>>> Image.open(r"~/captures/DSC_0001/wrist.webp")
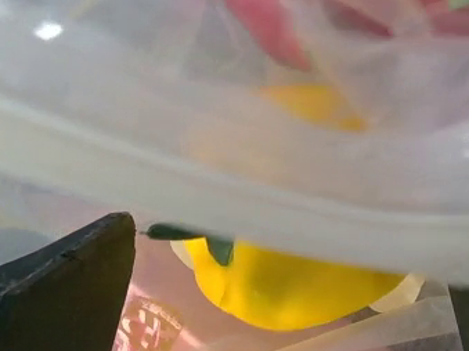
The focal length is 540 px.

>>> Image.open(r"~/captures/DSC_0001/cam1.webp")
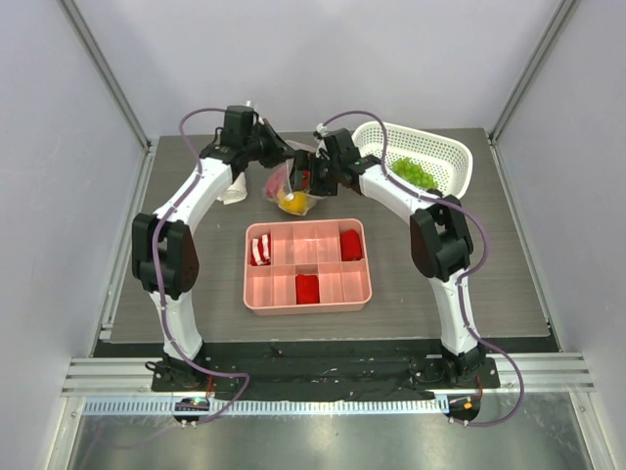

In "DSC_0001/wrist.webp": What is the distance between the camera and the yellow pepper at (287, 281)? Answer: 0.158 m
